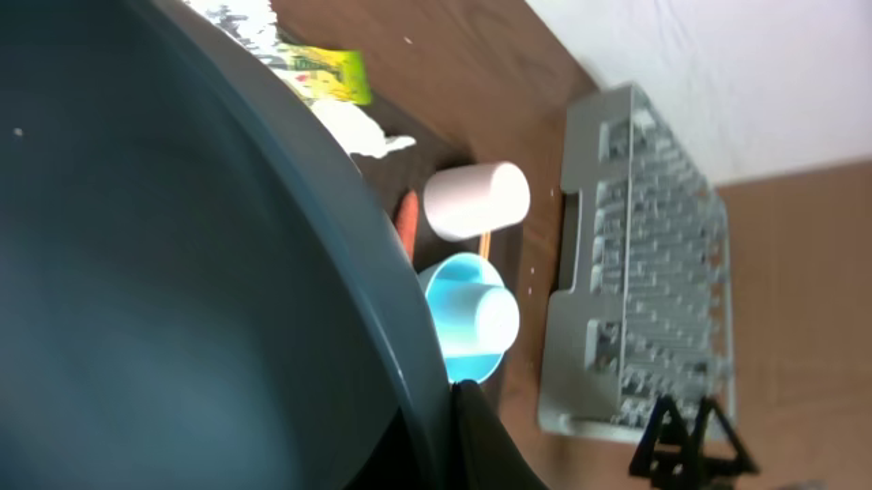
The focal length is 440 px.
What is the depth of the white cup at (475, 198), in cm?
42.1
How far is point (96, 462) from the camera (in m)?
0.132
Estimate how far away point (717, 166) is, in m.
0.958
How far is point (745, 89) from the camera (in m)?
0.730
